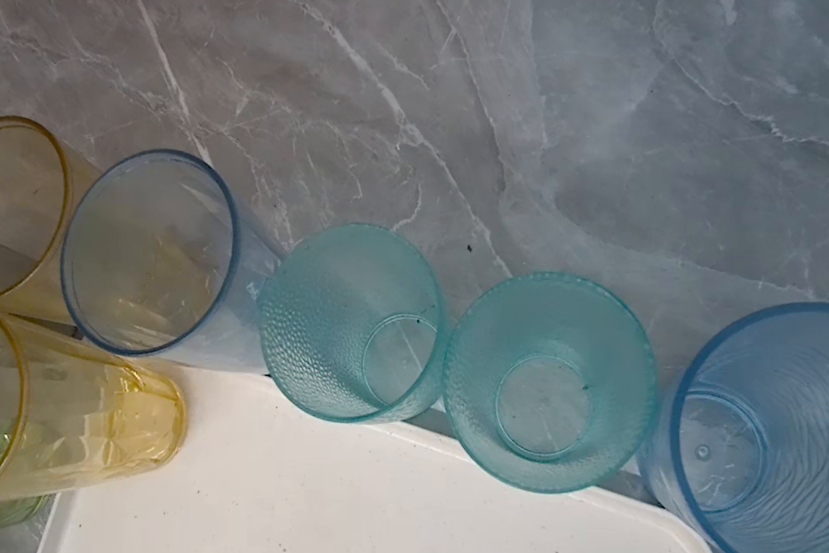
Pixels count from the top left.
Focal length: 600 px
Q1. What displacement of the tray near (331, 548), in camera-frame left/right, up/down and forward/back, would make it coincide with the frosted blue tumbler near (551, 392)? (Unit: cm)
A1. right: 12.4 centimetres, up: 8.6 centimetres and back: 1.4 centimetres

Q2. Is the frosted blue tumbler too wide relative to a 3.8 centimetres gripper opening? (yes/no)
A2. yes

